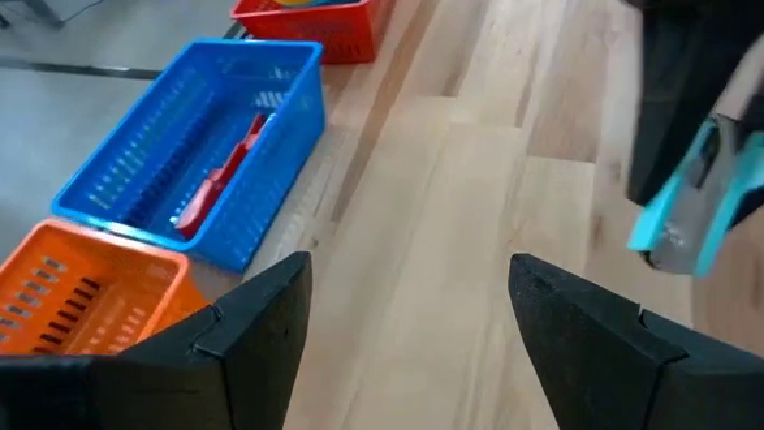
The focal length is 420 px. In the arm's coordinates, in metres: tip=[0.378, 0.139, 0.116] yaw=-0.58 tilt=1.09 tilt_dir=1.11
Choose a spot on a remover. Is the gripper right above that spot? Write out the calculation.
Remover: at (708, 210)
Where the gripper would land: (453, 403)
Error right in the picture ≈ 0.094 m
Error up in the picture ≈ 0.032 m
Picture right, in the arm's axes = (cos(yaw), sin(yaw)) = (cos(-0.58), sin(-0.58)) = (0.836, -0.548)
Picture up, in the arm's axes = (-sin(yaw), cos(yaw)) = (0.548, 0.836)
Move = error right * picture right + error up * picture up = 0.094 * (0.836, -0.548) + 0.032 * (0.548, 0.836) = (0.096, -0.025) m
New position = tip + move = (0.378, 0.139) + (0.096, -0.025) = (0.474, 0.114) m
Length of the move = sqrt(0.096^2 + (-0.025)^2) = 0.099 m
Lined up (within 0.02 m)? 0.099 >= 0.02, so no
